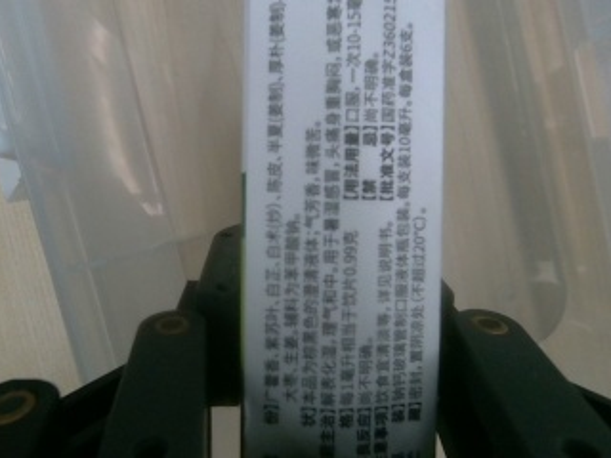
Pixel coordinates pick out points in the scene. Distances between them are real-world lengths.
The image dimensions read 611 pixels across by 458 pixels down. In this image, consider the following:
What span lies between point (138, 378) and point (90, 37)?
0.591 feet

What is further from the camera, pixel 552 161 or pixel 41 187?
pixel 552 161

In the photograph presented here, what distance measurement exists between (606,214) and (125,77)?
24.0cm

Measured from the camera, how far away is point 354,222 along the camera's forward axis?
64 millimetres

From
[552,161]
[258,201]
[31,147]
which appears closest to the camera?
[258,201]

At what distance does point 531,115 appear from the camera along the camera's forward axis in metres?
0.21

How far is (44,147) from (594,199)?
0.26 m

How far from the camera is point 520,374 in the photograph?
64mm

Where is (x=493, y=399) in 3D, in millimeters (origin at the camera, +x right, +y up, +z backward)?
(26, -24, -60)

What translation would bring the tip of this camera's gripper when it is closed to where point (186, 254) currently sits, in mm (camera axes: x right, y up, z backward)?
(-55, -6, -81)

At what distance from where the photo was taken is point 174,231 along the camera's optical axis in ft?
0.63

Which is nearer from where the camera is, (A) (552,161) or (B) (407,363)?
(B) (407,363)

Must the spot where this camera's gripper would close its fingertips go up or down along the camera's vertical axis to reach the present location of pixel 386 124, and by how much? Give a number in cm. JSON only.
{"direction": "up", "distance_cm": 2.2}

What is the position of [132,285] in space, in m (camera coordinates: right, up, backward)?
(-0.083, -0.027, -0.191)

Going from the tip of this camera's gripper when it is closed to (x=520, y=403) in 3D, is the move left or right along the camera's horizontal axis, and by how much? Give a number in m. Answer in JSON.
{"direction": "right", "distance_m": 0.031}

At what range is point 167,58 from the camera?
7.30 inches

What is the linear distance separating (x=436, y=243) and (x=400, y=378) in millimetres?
22

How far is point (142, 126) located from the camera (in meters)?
0.19

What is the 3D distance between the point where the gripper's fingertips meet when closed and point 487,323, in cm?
5.0

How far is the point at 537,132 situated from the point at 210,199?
0.16 meters

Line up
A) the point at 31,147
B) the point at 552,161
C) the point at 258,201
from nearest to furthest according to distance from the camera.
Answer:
the point at 258,201, the point at 31,147, the point at 552,161

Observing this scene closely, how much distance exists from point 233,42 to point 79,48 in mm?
71

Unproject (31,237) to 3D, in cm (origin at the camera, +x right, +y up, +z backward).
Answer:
(-13.0, -0.4, -18.4)

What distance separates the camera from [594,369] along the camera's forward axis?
223mm

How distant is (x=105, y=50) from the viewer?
0.18 m

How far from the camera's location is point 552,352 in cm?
22.0

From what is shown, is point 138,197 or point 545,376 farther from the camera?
point 138,197
